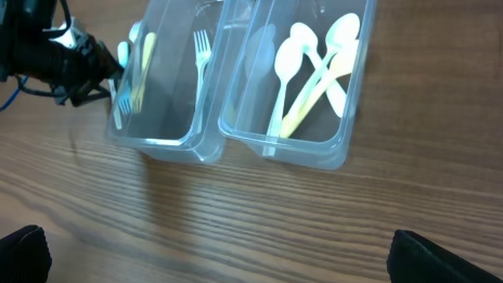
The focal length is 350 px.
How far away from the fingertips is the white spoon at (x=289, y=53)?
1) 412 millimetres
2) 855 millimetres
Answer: 1) 412 millimetres
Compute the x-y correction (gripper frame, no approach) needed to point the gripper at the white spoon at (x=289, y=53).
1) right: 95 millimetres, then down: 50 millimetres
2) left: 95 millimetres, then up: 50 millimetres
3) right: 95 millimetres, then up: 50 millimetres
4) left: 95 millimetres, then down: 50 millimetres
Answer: 1) right: 95 millimetres, then down: 50 millimetres
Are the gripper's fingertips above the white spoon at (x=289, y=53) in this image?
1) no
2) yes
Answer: 1) no
